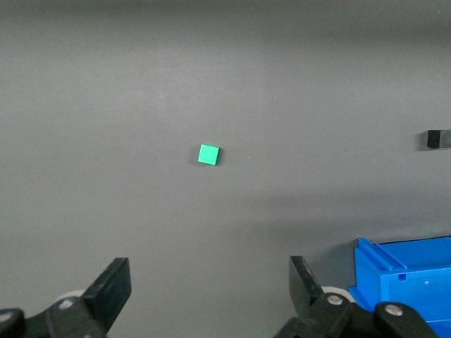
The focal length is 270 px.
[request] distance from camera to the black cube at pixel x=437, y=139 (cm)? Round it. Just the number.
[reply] 54
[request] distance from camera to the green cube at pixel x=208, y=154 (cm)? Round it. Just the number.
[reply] 55
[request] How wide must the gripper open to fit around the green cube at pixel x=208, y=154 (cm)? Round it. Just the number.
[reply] 4
